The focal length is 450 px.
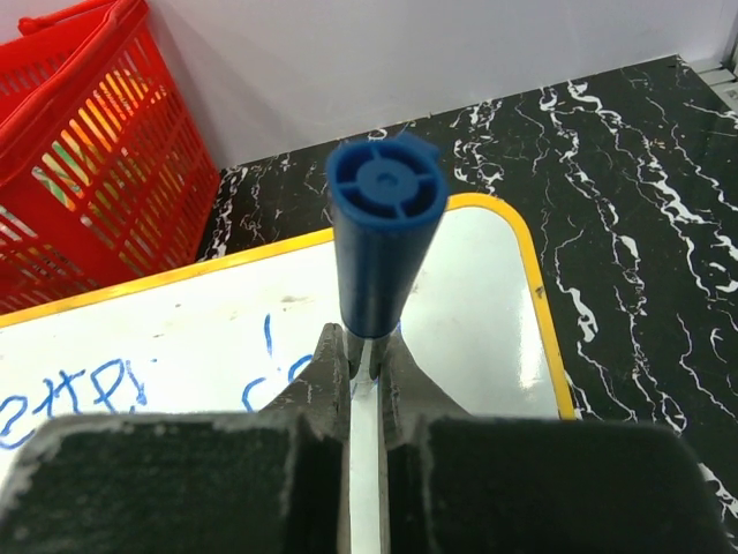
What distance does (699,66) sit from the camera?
0.534 metres

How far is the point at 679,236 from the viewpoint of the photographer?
0.384 meters

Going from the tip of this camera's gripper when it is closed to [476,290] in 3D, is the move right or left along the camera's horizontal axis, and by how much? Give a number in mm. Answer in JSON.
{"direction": "right", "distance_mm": 44}

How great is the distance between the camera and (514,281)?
0.184 meters

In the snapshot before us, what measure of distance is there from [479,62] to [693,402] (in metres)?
0.437

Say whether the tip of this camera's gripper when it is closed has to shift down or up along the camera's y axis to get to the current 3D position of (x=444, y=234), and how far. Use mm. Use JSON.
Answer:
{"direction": "up", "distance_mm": 39}

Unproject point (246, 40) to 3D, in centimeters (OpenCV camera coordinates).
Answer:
(-15.0, -28.3, 52.6)

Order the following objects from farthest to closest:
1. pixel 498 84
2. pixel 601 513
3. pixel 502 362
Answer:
pixel 498 84
pixel 502 362
pixel 601 513

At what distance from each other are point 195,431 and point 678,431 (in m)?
0.036

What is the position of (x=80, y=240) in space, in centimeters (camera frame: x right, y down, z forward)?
(-23.8, -3.3, 36.3)

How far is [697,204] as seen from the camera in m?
0.398

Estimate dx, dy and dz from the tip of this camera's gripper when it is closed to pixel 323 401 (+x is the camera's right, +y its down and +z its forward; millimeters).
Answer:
(-8, 3, -63)

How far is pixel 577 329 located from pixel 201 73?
0.517 m

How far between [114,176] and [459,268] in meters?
0.365

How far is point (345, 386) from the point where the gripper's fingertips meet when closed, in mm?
47

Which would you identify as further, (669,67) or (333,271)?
(669,67)

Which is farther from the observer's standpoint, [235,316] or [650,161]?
[650,161]

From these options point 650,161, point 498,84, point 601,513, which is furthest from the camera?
point 498,84

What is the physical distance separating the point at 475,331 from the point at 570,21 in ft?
1.617

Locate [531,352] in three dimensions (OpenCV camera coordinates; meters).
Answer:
(0.064, 0.029, 0.183)

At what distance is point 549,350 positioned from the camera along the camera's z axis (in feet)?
0.596

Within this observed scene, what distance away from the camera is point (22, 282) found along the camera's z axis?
0.395m

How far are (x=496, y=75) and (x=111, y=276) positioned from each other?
1.611 ft

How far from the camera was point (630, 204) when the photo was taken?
1.375 feet

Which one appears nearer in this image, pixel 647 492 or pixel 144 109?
pixel 647 492

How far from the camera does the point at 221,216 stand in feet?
1.940

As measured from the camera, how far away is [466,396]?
0.187m
